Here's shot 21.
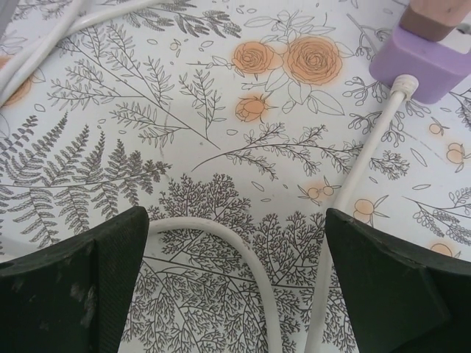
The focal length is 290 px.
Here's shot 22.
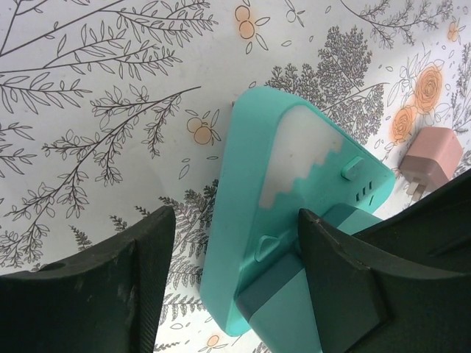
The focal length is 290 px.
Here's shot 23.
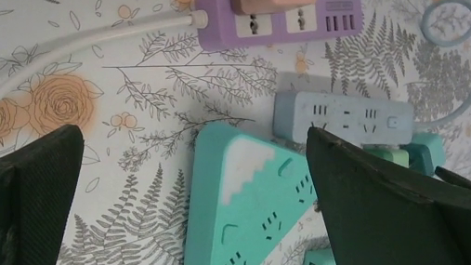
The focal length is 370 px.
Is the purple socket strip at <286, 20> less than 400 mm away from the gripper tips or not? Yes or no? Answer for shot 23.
Yes.
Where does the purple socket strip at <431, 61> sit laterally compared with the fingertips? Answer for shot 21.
Right by 110 mm.
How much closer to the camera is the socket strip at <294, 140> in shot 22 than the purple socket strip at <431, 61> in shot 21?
38 mm.
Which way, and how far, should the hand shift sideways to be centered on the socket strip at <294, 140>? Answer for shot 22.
Right by 25 mm.
